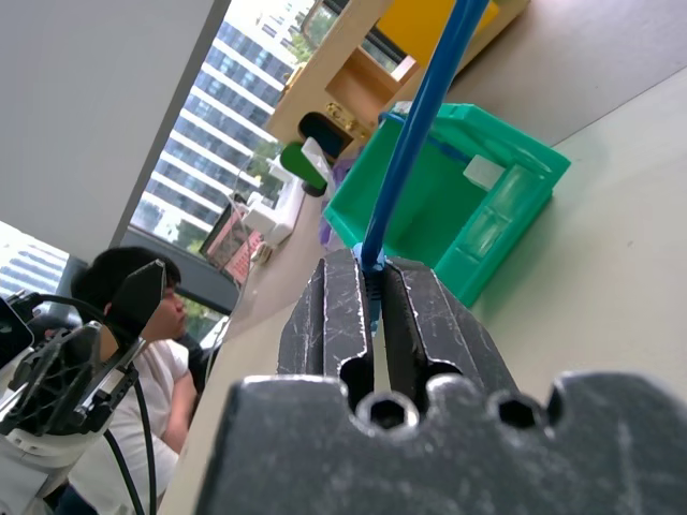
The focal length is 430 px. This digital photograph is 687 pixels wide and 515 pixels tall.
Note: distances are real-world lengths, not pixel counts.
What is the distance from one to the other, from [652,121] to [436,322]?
0.232 m

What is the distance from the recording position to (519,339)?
0.234 metres

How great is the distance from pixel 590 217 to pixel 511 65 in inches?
8.11

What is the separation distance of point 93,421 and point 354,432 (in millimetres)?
298

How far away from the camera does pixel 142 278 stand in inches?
10.42

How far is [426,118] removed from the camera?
0.255ft

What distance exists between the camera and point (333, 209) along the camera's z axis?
1.249 ft

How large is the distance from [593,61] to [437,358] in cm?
31.3

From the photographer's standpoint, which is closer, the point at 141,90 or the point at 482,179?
the point at 482,179

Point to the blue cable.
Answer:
[424, 106]

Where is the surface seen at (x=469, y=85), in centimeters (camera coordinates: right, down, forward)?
(13.3, -17.2, 42.6)

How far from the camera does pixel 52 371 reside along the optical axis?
0.250 metres

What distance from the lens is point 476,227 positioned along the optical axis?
24.9 centimetres

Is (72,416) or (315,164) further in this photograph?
(315,164)

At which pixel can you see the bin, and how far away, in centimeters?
[429,205], 36.4 centimeters

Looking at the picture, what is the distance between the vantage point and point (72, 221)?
112.3 centimetres

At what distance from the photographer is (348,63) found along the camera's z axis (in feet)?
1.632

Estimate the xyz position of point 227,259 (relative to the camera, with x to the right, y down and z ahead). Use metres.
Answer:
(-0.282, 0.007, 1.091)

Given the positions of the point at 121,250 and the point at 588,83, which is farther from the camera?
the point at 121,250
